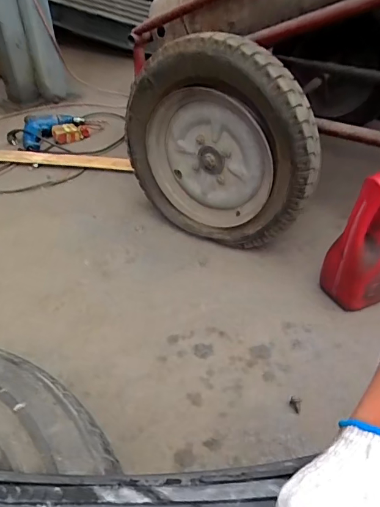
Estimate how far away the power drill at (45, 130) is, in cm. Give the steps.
Endpoints: (24, 123), (85, 123)
True size ≈ 21.8 cm
Apparent size = 85 - 24 = 61 px
Focal length ≈ 400 px
Depth = focal length × true size / apparent size = 400 × 21.8 / 61 = 143.0 cm
